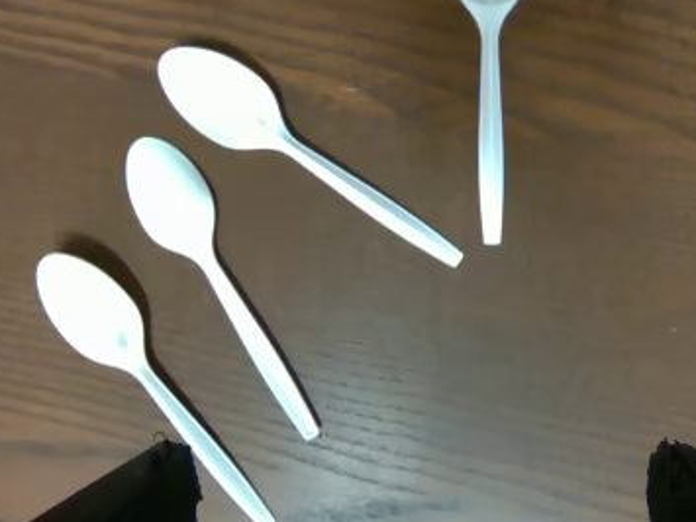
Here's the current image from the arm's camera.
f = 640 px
Prompt: what depth is point (x=506, y=336) at
A rough figure will do.
Response: 303 mm

Prompt: What depth would a depth sensor at the camera report for point (x=73, y=99)? A rough figure will do.
Response: 329 mm

Prompt: Has the lone spoon located at (x=491, y=75) got more than 140 mm of space between it and the camera? Yes or no?
Response: Yes

